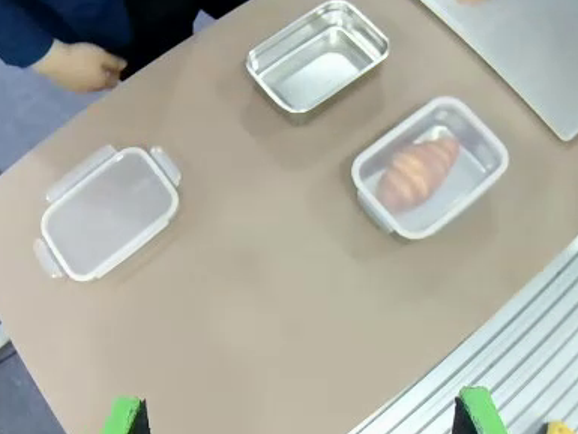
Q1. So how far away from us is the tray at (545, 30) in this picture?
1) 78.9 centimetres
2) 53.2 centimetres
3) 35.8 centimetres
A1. 1

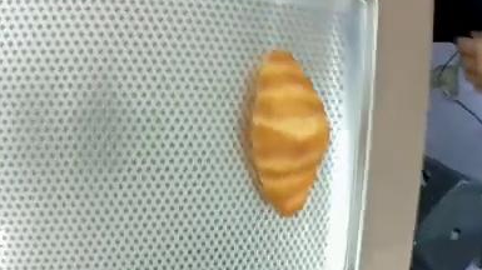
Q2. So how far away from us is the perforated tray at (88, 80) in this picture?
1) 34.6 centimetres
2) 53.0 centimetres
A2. 1

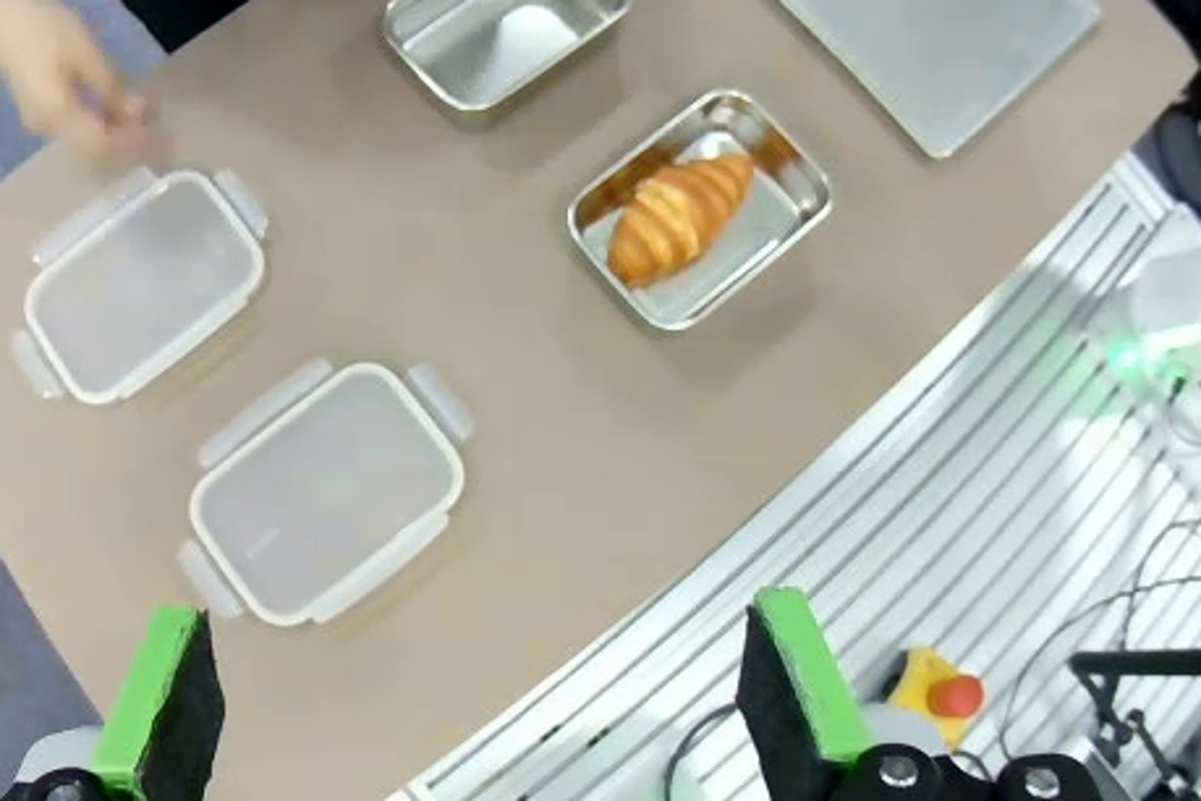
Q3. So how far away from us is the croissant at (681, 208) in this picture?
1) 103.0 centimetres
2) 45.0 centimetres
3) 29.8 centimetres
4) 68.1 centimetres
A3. 4

